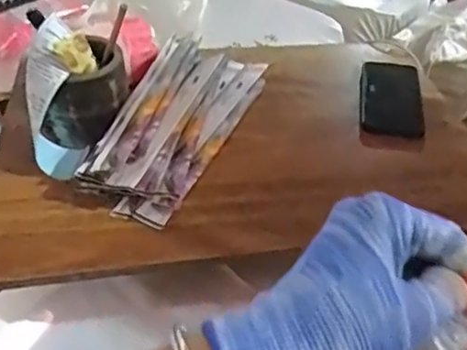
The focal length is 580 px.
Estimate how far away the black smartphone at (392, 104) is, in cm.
75.3
